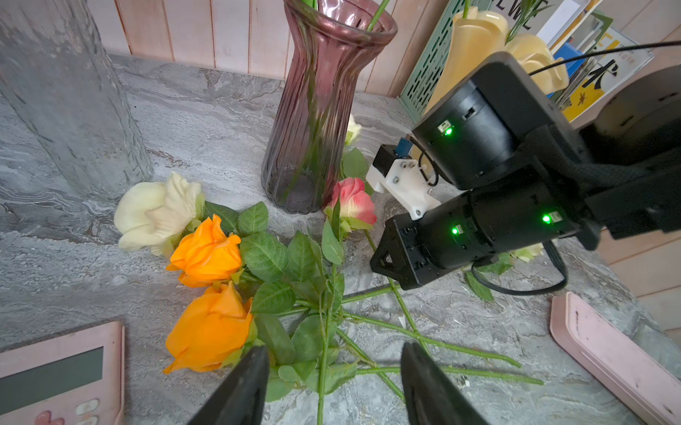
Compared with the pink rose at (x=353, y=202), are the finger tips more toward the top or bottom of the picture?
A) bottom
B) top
A

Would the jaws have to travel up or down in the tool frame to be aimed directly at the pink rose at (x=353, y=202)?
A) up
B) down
B

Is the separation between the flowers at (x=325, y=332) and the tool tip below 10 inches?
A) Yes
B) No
A

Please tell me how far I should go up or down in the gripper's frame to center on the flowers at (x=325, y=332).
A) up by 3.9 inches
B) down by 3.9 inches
B

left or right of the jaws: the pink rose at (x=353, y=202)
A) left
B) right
B

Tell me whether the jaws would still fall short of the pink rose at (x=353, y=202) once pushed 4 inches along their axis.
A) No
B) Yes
B

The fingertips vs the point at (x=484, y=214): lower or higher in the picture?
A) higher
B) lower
B

